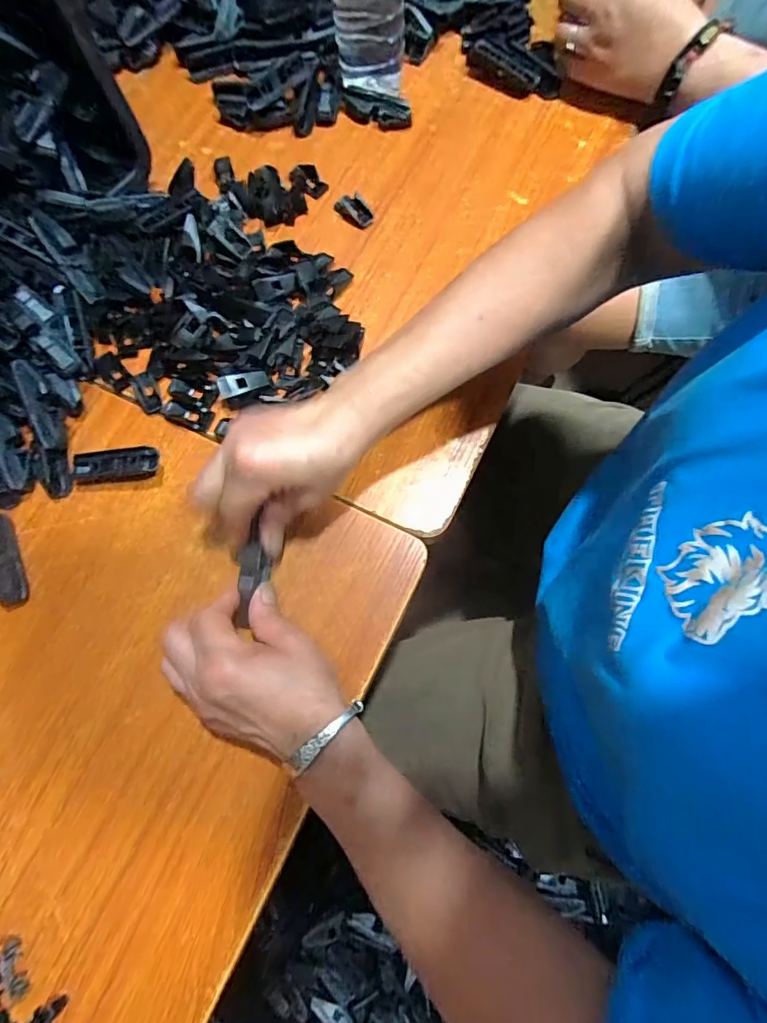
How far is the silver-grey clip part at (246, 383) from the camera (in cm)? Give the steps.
Endpoints: (218, 390), (266, 375)
Physical size ≈ 4.1 cm
Size in pixels = √((266 - 218)² + (390 - 375)²) = 50 px
Focal length ≈ 480 px
Distance = focal length × physical size / size in pixels = 480 × 4.1 / 50 = 39.4 cm
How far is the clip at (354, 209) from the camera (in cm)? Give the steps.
Endpoints: (342, 196), (368, 227)
Physical size ≈ 3.8 cm
Size in pixels = √((368 - 342)² + (227 - 196)²) = 40 px
Distance = focal length × physical size / size in pixels = 480 × 3.8 / 40 = 45.6 cm
